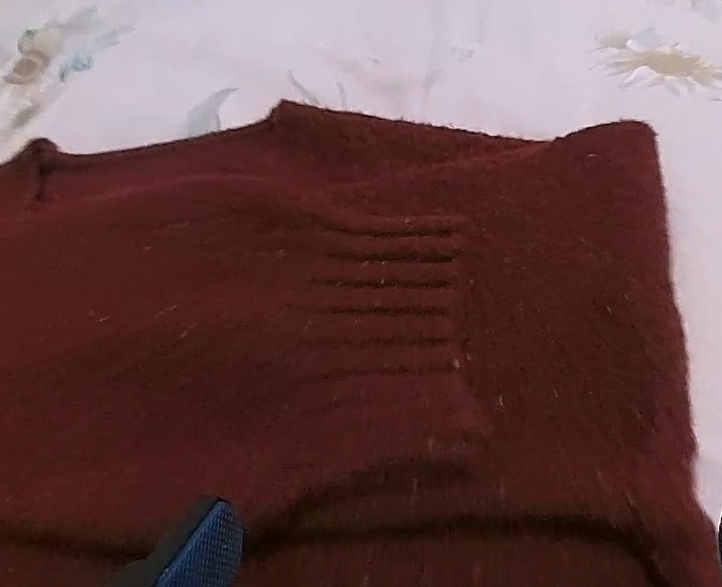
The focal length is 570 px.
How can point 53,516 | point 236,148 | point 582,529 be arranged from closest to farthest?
point 582,529
point 53,516
point 236,148

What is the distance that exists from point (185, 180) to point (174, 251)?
0.035 meters

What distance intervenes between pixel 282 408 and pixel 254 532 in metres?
0.043

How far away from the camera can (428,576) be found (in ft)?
0.508

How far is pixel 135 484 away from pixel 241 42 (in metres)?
0.311

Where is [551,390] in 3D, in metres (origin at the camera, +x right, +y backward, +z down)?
(0.059, -0.169, 0.030)

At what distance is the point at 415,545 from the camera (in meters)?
0.161

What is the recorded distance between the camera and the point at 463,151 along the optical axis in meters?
0.245

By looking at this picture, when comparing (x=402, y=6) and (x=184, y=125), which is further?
(x=402, y=6)

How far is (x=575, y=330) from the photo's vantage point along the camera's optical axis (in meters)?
0.177

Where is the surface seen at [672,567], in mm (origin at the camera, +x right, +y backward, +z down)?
(89, -136, 82)

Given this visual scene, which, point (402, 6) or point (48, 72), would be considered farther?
point (48, 72)

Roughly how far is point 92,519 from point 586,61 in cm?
33.3

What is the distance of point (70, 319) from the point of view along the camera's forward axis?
23.1 centimetres

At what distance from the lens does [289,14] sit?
1.281 ft

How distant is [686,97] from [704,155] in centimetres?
5.0

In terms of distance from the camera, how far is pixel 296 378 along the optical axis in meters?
0.194

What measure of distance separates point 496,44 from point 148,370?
0.881 ft

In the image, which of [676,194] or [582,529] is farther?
[676,194]

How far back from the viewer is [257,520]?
0.164 meters

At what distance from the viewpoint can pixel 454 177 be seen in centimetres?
22.6

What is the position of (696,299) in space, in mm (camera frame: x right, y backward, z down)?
(132, -198, 1)

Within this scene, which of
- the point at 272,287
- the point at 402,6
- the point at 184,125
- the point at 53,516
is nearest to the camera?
the point at 53,516
